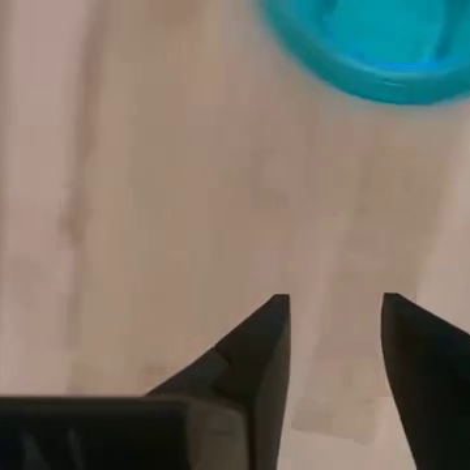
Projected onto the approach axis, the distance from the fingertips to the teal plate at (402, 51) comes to 11.8 centimetres.
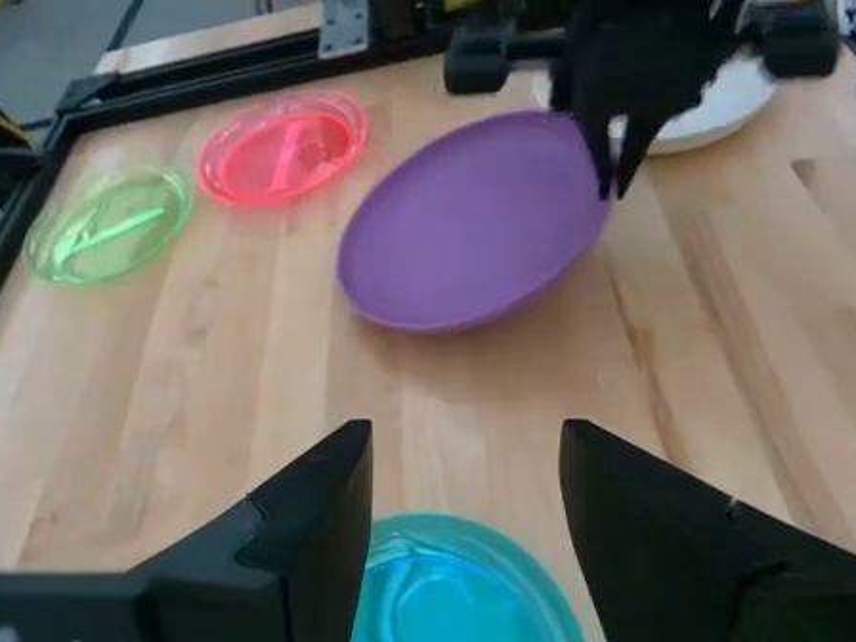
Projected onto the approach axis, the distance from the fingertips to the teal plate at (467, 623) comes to 13.7 centimetres.
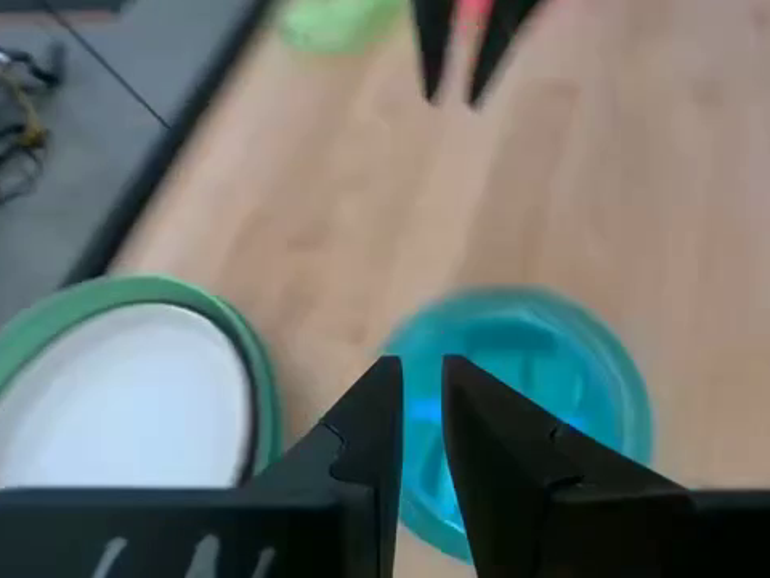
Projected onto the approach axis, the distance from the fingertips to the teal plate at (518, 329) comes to 21.3 centimetres.
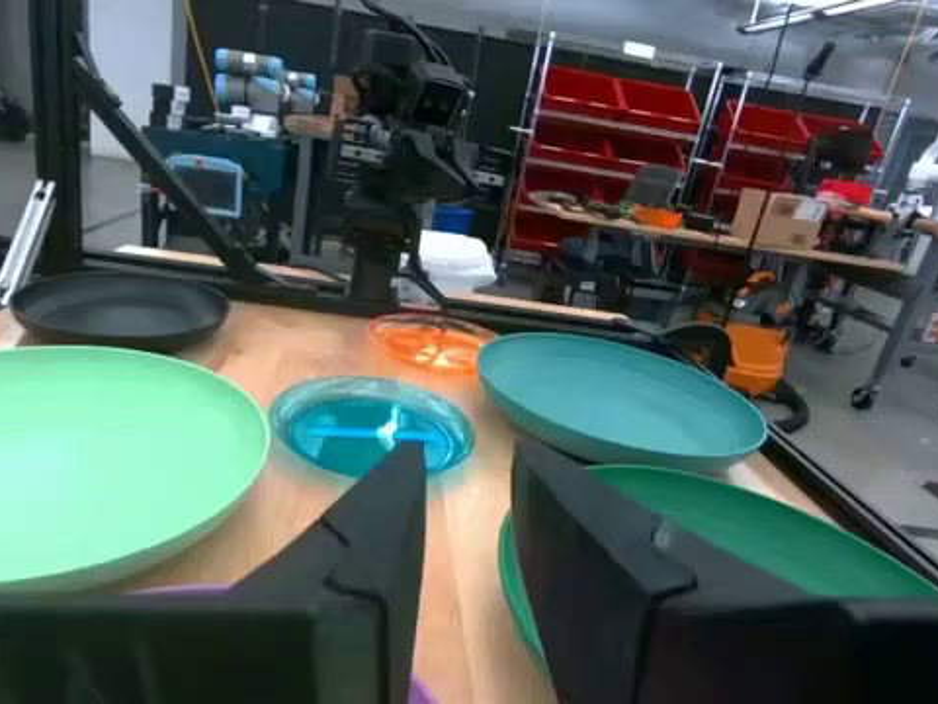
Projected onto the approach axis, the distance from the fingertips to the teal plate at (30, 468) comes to 23.0 centimetres.
